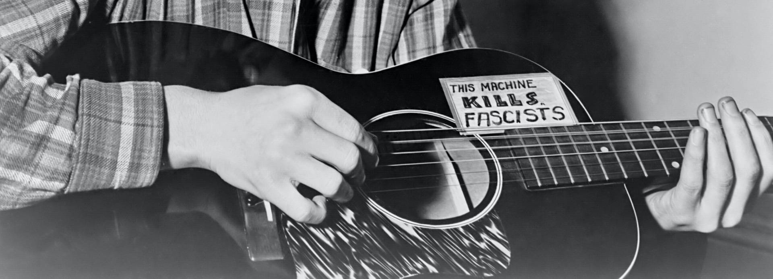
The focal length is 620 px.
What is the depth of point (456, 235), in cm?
49.8
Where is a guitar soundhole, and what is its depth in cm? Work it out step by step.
Pixel: (430, 171)
Edge pixels: (366, 127), (493, 201)
Apparent size = sqrt((493 - 366)**2 + (201 - 127)**2) = 147 px
Real size ~ 12.1 cm
Distance = focal length * real size / apparent size = 620 * 12.1 / 147 = 51.0 cm
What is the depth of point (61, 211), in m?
0.44
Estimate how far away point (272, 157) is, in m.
0.47
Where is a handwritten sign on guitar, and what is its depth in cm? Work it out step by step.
Pixel: (506, 102)
Edge pixels: (449, 102), (568, 104)
Apparent size = sqrt((568 - 449)**2 + (104 - 102)**2) = 119 px
Real size ~ 10.9 cm
Distance = focal length * real size / apparent size = 620 * 10.9 / 119 = 56.8 cm
